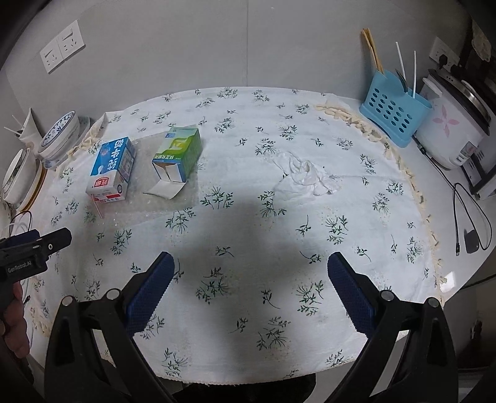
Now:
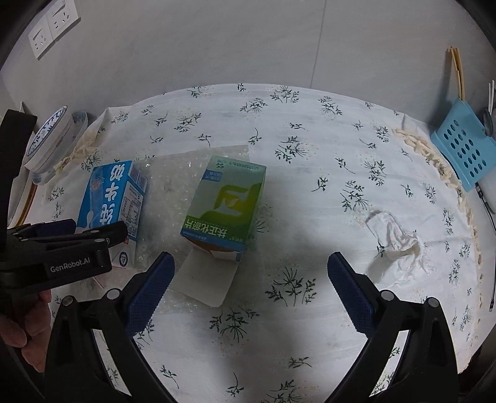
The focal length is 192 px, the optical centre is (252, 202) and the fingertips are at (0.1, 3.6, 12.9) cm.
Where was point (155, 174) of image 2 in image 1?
[141, 147]
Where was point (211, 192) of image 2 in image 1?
[168, 142]
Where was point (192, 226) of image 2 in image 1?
[157, 157]
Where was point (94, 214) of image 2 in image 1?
[104, 166]
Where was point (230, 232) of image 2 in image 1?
[175, 156]
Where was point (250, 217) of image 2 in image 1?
[186, 149]
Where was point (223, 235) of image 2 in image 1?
[172, 158]
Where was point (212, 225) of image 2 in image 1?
[167, 155]
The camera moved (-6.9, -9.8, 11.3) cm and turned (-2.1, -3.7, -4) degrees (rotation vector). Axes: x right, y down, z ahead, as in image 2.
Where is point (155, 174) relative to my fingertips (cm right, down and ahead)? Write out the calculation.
Match in image 1: (141, 147)
Lens distortion: too large to triangulate
Depth ≈ 21.5 cm
Right of the camera ≈ -12.2 cm
Down from the camera ≈ -3.5 cm
From the fingertips = (right, down, depth) - fingertips = (-12.2, -3.5, 21.5) - (0.1, 3.6, 12.9) = (-12.3, -7.1, 8.6) cm
Between the fingers? no
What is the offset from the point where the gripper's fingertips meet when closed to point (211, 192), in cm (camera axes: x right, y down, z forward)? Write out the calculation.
Match in image 1: (168, 142)
Lens distortion: too large to triangulate
Depth ≈ 14.3 cm
Right of the camera = (x - centre x) · depth / focal length = (211 - 252) · 14.3 / 192 = -3.1 cm
Down from the camera = (y - centre y) · depth / focal length = (192 - 202) · 14.3 / 192 = -0.7 cm
From the fingertips = (right, down, depth) - fingertips = (-3.1, -0.7, 14.3) - (0.1, 3.6, 12.9) = (-3.2, -4.3, 1.4) cm
Between the fingers? no
